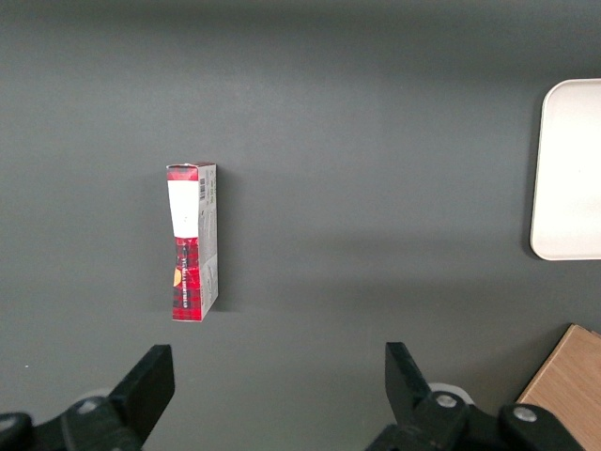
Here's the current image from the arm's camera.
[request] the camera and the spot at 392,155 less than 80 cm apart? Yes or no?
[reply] yes
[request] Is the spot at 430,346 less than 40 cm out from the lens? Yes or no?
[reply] no
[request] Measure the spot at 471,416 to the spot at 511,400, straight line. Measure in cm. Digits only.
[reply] 64.4
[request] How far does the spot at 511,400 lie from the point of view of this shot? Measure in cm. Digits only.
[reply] 61.2
